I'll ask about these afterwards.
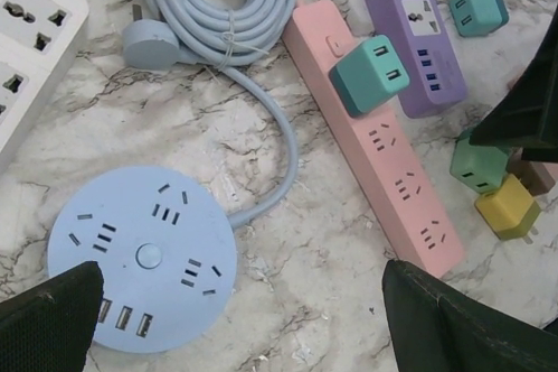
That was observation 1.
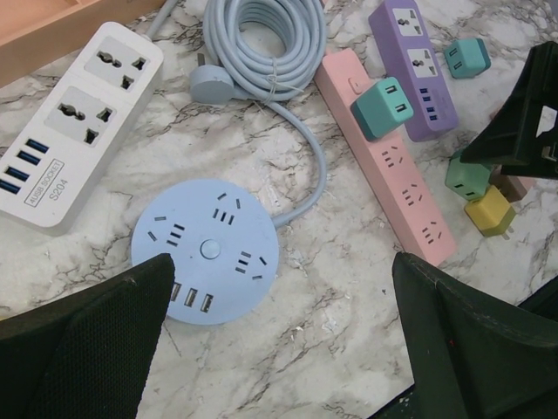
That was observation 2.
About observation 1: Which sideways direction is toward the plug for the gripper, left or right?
right
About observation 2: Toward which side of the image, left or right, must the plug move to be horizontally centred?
left
